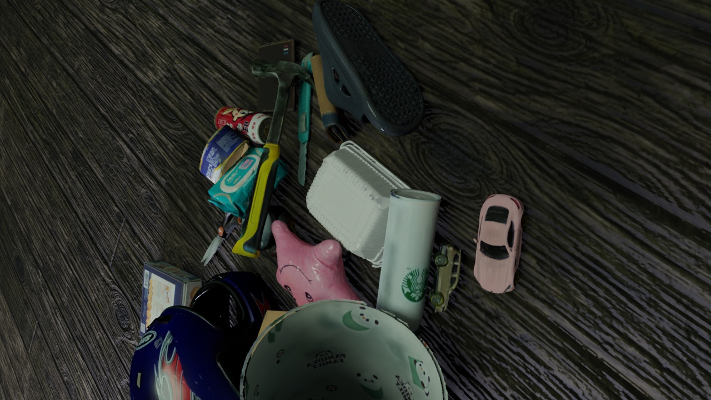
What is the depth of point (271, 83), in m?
0.89
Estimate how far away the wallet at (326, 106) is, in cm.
77.6
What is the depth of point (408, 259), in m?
0.65
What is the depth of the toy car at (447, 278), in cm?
66.4
